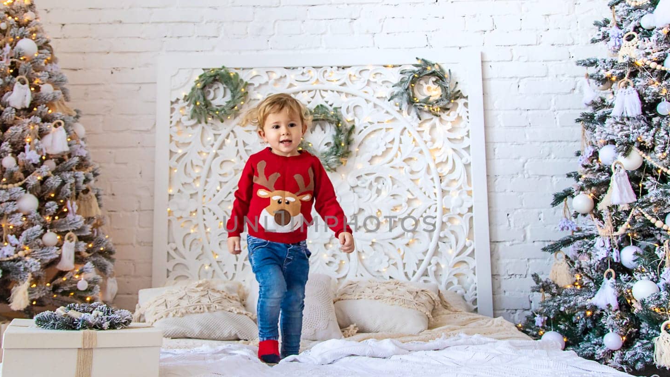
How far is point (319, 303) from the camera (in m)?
2.346
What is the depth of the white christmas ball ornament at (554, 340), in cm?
246.7
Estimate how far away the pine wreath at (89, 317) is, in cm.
131.5
